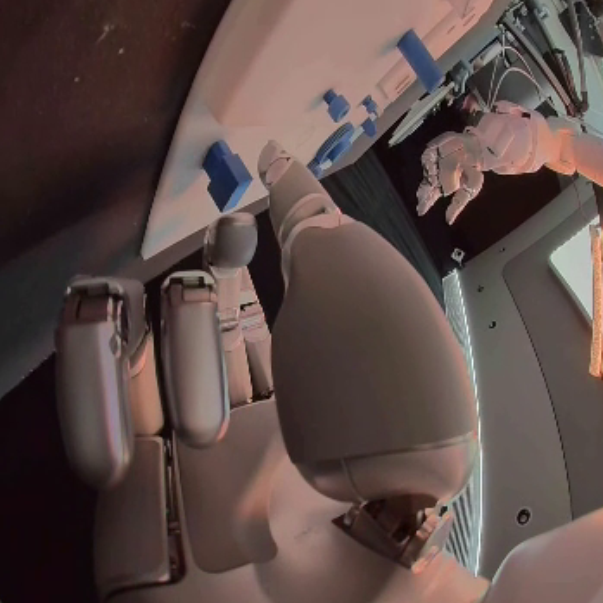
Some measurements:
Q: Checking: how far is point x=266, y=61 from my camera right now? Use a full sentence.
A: Point x=266, y=61 has a depth from the camera of 0.061 m.
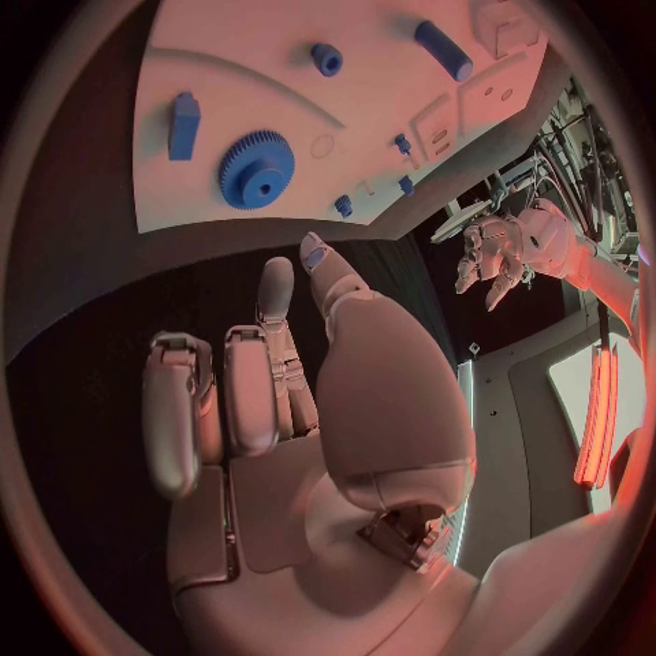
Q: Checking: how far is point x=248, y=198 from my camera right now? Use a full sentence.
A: Point x=248, y=198 has a depth from the camera of 0.120 m.
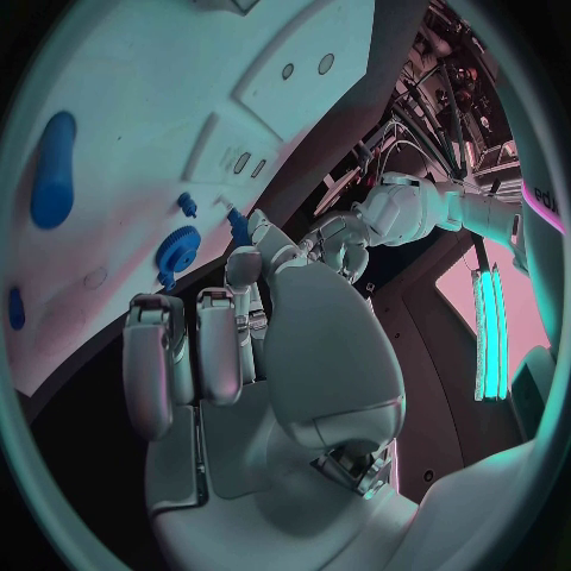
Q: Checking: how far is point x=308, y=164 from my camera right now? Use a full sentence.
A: Point x=308, y=164 has a depth from the camera of 0.324 m.
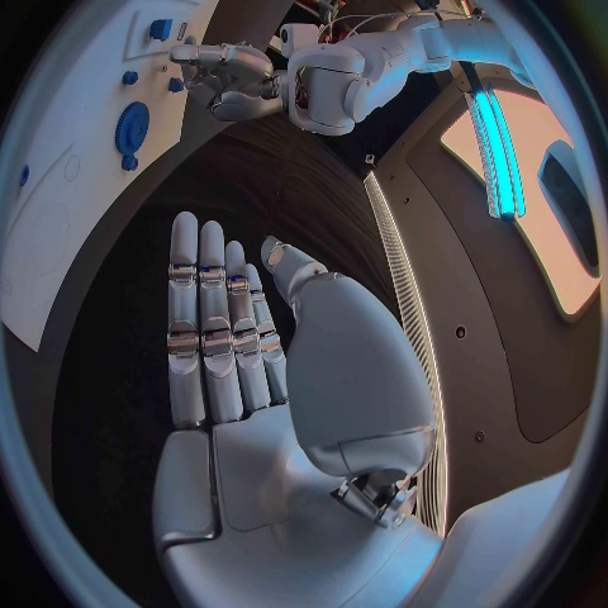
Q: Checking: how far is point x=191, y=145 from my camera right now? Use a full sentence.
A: Point x=191, y=145 has a depth from the camera of 0.304 m.
